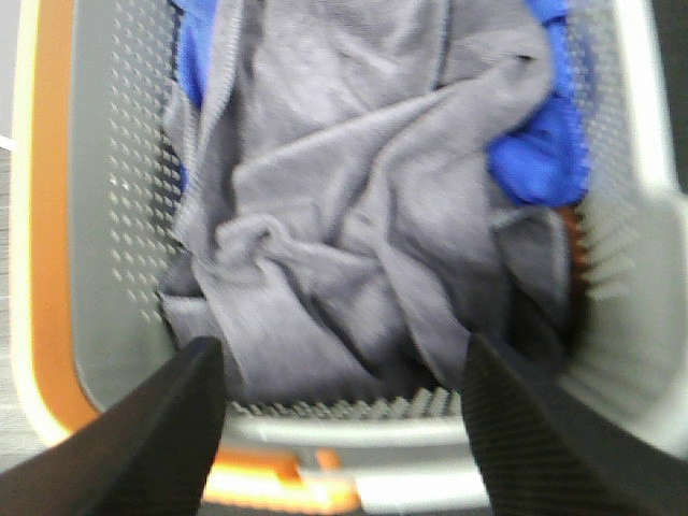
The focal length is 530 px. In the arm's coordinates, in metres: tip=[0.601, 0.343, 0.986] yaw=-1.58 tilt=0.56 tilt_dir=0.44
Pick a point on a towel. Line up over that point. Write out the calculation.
Towel: at (344, 214)
Where the gripper would land: (416, 338)
Offset right in the picture ≈ -0.041 m
Offset up in the picture ≈ 0.068 m
Picture right, in the arm's axes = (cos(yaw), sin(yaw)) = (cos(-1.58), sin(-1.58)) = (-0.009, -1.000)
Picture up, in the arm's axes = (-sin(yaw), cos(yaw)) = (1.000, -0.009)
Move = offset right × picture right + offset up × picture up = -0.041 × (-0.009, -1.000) + 0.068 × (1.000, -0.009) = (0.068, 0.040) m
Target = tip + move = (0.601, 0.343) + (0.068, 0.040) = (0.669, 0.383) m
Distance to move = √(0.068² + 0.040²) = 0.079 m
Lined up to begin with (within 0.02 m)? 0.079 ≥ 0.02, so no
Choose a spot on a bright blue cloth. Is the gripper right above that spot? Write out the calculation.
Bright blue cloth: at (544, 161)
Where the gripper would land: (416, 338)
Offset right in the picture ≈ 0.066 m
Offset up in the picture ≈ 0.094 m
Picture right, in the arm's axes = (cos(yaw), sin(yaw)) = (cos(-1.58), sin(-1.58)) = (-0.009, -1.000)
Picture up, in the arm's axes = (-sin(yaw), cos(yaw)) = (1.000, -0.009)
Move = offset right × picture right + offset up × picture up = 0.066 × (-0.009, -1.000) + 0.094 × (1.000, -0.009) = (0.093, -0.067) m
Target = tip + move = (0.601, 0.343) + (0.093, -0.067) = (0.694, 0.276) m
Distance to move = √(0.093² + (-0.067)²) = 0.115 m
Lined up (within 0.02 m)? 0.115 ≥ 0.02, so no
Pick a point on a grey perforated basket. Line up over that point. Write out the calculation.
Grey perforated basket: at (119, 161)
Where the gripper would land: (416, 338)
Offset right in the picture ≈ -0.155 m
Offset up in the picture ≈ 0.092 m
Picture right, in the arm's axes = (cos(yaw), sin(yaw)) = (cos(-1.58), sin(-1.58)) = (-0.009, -1.000)
Picture up, in the arm's axes = (-sin(yaw), cos(yaw)) = (1.000, -0.009)
Move = offset right × picture right + offset up × picture up = -0.155 × (-0.009, -1.000) + 0.092 × (1.000, -0.009) = (0.093, 0.154) m
Target = tip + move = (0.601, 0.343) + (0.093, 0.154) = (0.694, 0.497) m
Distance to move = √(0.093² + 0.154²) = 0.180 m
Lined up to begin with (within 0.02 m)? 0.180 ≥ 0.02, so no
